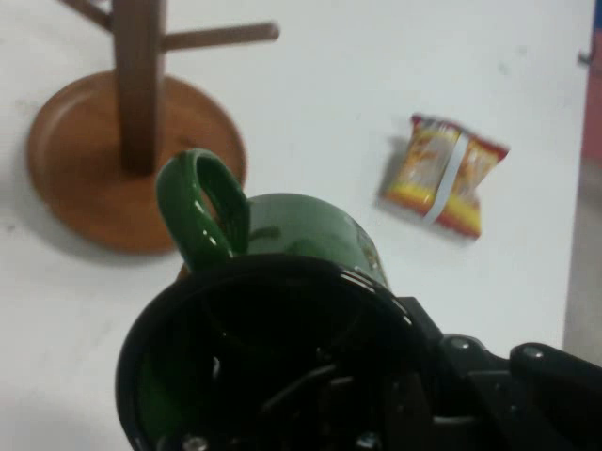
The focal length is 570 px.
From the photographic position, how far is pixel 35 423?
0.338 m

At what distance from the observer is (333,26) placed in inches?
20.67

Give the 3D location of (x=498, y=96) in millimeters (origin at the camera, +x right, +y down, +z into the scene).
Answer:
(186, -122, 542)

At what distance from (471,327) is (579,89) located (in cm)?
29.6

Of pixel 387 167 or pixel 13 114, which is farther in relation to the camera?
pixel 387 167

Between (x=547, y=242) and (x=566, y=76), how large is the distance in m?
0.197

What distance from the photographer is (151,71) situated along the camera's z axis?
30.4cm

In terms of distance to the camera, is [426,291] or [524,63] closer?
[426,291]

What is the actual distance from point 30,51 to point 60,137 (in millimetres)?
87

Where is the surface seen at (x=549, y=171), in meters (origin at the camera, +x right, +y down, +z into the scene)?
(0.225, -0.049, 0.519)

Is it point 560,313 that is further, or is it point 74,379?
point 560,313

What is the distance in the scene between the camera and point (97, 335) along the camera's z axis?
0.366 meters

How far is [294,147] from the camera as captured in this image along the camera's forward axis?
46.1 centimetres

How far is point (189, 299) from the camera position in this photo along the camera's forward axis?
13.7 cm

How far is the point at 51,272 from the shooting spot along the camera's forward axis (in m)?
0.374

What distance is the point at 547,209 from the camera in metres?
0.500

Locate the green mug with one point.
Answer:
(273,318)

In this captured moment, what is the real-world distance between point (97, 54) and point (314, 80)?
177 millimetres
